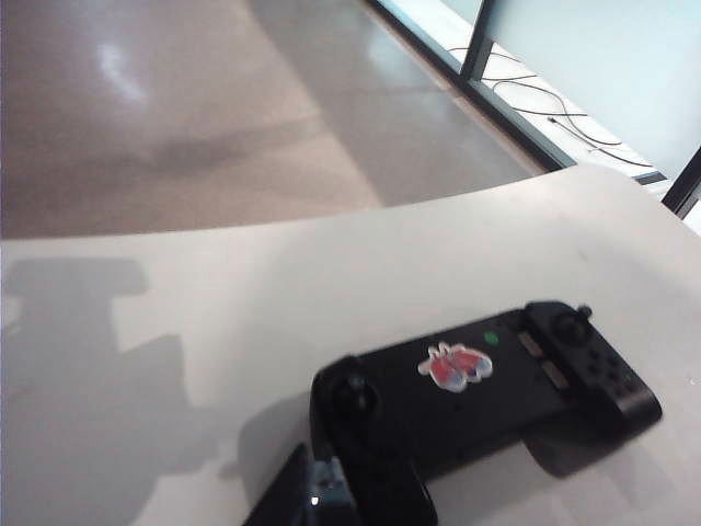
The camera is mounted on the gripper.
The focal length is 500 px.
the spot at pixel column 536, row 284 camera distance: 17.0 inches.
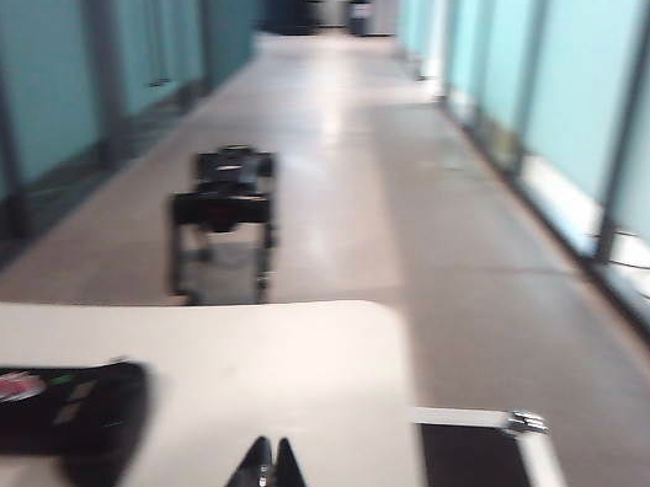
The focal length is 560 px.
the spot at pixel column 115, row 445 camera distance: 14.9 inches.
